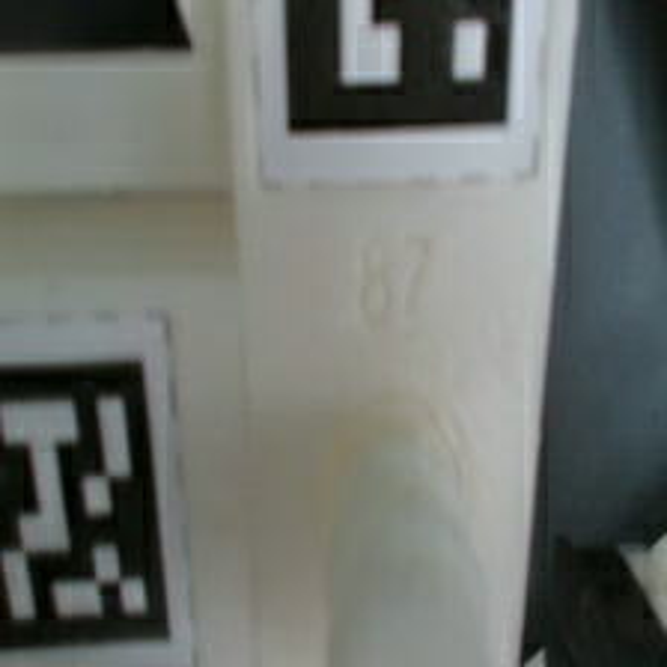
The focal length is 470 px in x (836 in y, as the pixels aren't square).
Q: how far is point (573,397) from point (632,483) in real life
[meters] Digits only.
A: 0.033
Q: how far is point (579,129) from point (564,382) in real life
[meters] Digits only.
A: 0.048
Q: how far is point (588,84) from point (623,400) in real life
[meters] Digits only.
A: 0.064
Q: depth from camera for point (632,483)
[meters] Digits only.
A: 0.170
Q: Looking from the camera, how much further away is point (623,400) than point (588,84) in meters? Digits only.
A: 0.023
